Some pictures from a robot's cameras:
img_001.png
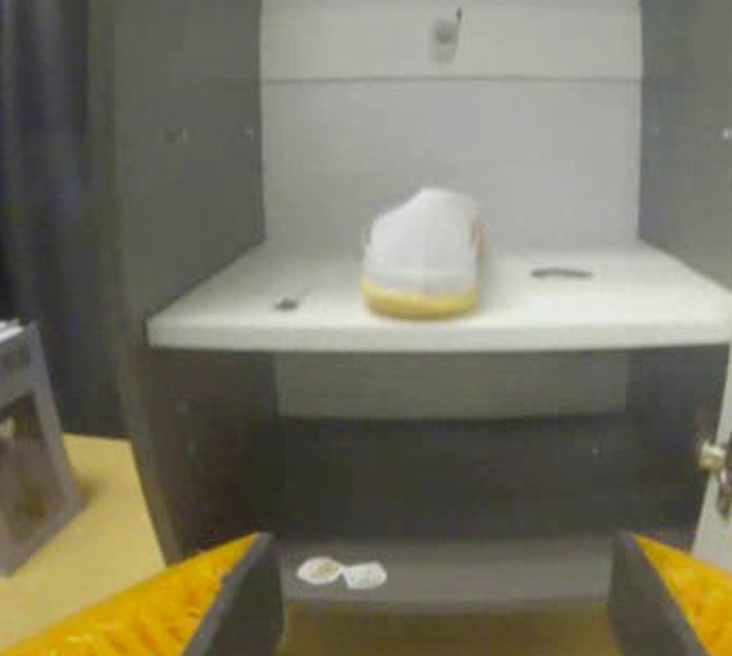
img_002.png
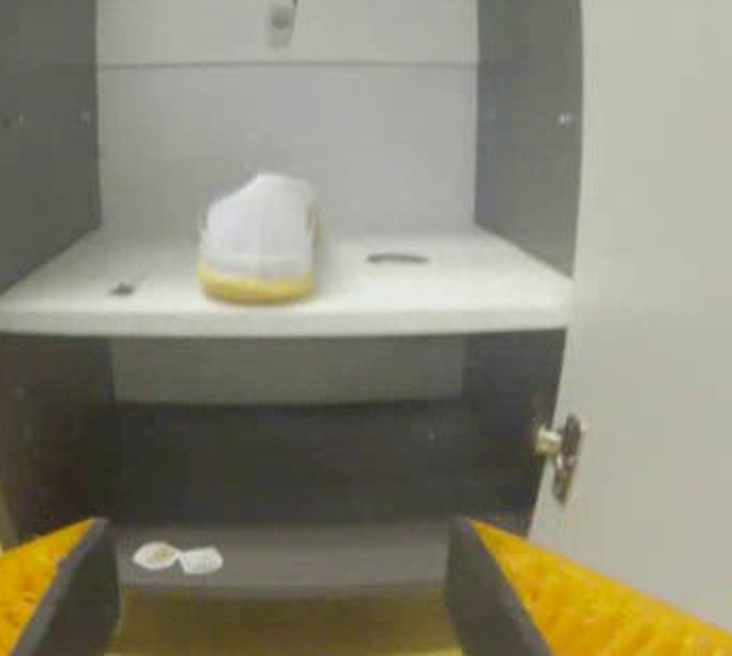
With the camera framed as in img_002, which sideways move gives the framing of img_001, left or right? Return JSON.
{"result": "left"}
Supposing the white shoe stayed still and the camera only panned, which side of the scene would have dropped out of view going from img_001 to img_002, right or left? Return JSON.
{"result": "left"}
